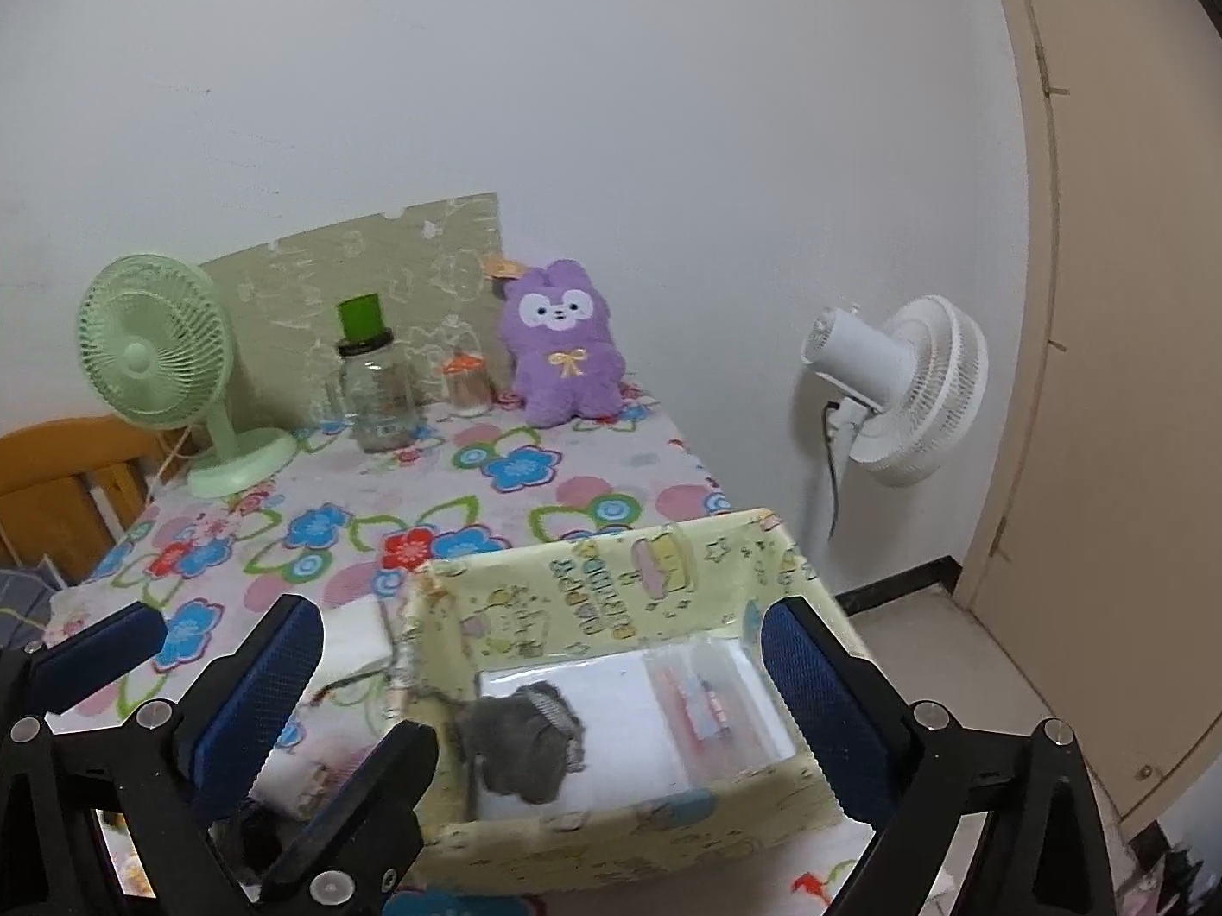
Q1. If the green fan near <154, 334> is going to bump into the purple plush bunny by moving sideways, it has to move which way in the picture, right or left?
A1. right

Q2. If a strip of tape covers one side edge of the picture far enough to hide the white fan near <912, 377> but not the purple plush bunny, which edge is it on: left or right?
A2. right

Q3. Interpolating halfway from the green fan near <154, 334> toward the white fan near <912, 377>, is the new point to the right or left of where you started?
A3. right

